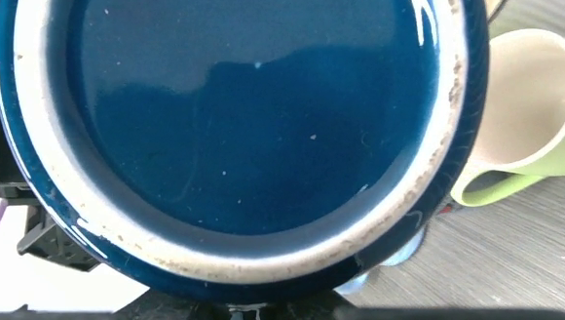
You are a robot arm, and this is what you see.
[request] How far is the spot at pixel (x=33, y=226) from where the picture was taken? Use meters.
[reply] 0.294 m
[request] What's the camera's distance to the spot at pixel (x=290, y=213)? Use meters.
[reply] 0.085 m
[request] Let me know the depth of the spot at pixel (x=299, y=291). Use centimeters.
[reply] 7.9 cm
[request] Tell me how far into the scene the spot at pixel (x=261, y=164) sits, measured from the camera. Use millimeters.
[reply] 84 mm
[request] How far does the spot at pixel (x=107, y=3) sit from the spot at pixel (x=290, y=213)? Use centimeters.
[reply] 5.4 cm
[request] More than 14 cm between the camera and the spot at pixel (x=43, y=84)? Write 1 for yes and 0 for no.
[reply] 0
